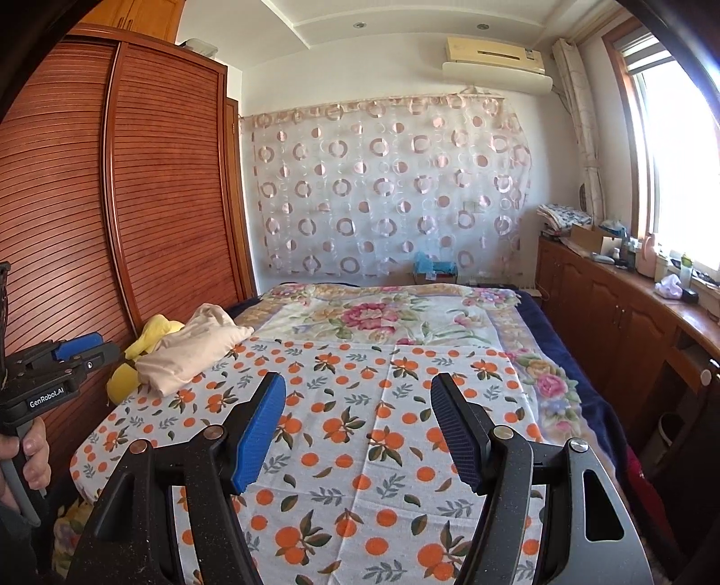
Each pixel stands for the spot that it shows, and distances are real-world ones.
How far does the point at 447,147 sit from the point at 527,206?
0.80 m

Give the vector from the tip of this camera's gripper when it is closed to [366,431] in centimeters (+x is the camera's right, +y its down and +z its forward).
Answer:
(0.9, 10.8, 17.3)

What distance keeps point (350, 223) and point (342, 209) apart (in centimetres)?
12.8

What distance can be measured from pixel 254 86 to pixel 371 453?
2842mm

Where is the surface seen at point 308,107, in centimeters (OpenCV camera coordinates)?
(-40.0, -165.0, 184.8)

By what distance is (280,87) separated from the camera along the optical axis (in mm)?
1807

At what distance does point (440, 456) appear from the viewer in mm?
256

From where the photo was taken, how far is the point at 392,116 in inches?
70.50

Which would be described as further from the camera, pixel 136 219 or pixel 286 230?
pixel 286 230

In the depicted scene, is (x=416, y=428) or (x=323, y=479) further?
(x=416, y=428)

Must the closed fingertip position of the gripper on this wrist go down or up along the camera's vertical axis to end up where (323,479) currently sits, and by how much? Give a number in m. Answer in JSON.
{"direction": "down", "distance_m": 0.137}

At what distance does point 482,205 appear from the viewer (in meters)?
1.93

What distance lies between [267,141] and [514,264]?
2338mm

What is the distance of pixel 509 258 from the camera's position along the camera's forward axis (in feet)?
6.63

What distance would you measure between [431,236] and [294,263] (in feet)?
3.90

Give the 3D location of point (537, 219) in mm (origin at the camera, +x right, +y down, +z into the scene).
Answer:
(1474, -721, 1860)

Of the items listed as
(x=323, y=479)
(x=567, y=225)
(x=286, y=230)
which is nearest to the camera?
(x=323, y=479)

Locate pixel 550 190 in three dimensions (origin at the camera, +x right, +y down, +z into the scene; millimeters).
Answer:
(1593, -970, 1754)

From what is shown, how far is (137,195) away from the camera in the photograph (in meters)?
0.63

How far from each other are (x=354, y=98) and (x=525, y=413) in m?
2.35

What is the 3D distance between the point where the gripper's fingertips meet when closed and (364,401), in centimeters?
24.1

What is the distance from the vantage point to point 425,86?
1642mm

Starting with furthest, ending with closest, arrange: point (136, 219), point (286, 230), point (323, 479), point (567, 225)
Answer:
point (286, 230) → point (567, 225) → point (136, 219) → point (323, 479)

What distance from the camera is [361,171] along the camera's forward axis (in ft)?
6.60

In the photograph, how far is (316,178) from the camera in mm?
2085

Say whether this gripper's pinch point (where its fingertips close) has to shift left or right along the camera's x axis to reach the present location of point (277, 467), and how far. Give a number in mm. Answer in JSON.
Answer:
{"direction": "left", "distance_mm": 87}

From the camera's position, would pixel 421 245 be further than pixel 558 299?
Yes
